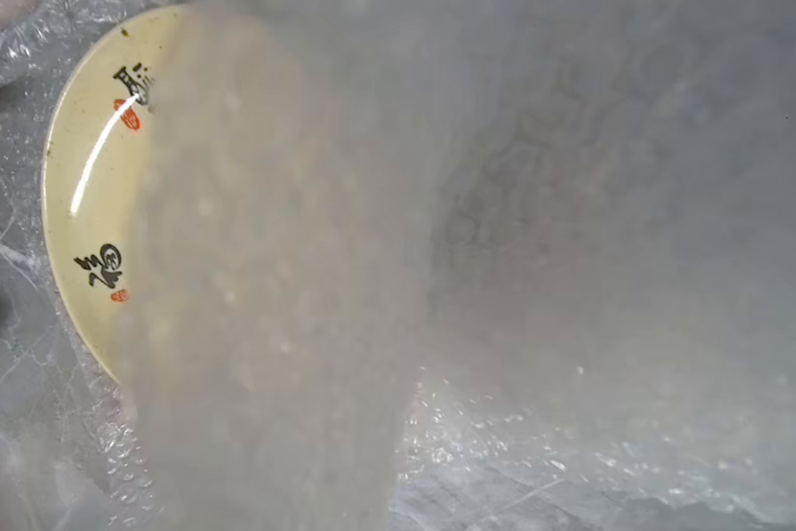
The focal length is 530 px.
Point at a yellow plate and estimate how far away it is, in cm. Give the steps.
Location: (100, 140)
Edges: (77, 328), (124, 21)
Size in pixels = √((124 − 77)² + (328 − 21)²) = 311 px
Real size ≈ 12.6 cm
Distance = focal length × real size ÷ size in pixels = 530 × 12.6 ÷ 311 = 21.5 cm
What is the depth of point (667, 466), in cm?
18.4
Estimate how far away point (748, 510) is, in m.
0.179
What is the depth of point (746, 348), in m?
0.167
